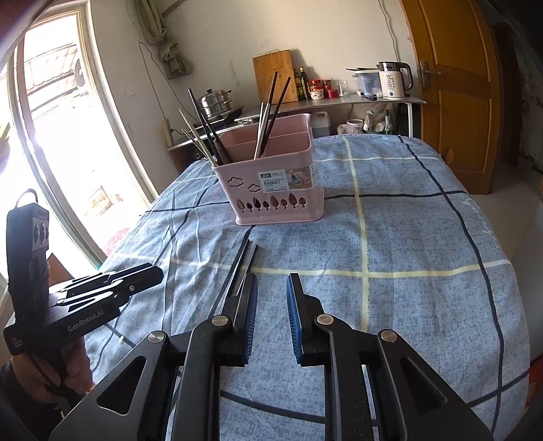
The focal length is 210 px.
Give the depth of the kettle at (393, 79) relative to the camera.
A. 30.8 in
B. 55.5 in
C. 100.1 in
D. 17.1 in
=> A
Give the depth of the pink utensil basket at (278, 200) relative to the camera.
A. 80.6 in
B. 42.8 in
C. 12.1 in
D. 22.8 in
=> C
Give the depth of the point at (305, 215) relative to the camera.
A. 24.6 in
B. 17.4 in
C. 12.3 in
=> C
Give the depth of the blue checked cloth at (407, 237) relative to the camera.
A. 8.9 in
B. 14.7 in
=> A
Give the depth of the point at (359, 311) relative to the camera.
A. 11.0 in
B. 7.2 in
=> B
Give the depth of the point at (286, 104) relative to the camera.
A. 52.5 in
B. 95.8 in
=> A
